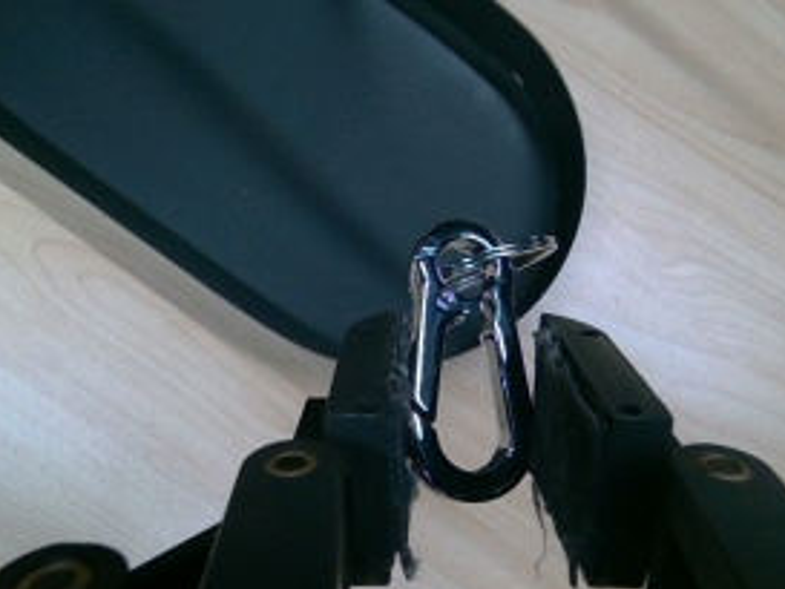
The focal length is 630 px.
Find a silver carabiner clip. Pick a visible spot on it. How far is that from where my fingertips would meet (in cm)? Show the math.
Where the fingertips would meet: at (468, 380), depth ≈ 11.2 cm
Silver carabiner clip: at (464, 265), depth ≈ 9.2 cm
Ahead = object depth - fingertip depth = 9.2 - 11.2 = -2.0 cm
Right of the fingertips ≈ -0.2 cm
Down from the fingertips ≈ -1.8 cm
Total distance = √(ahead² + right² + down²) = √((-2.0)² + (-0.2)² + (-1.8)²) = 2.7 cm
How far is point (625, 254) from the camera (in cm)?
27.5
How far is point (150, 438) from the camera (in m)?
0.25
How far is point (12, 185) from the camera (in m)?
0.25
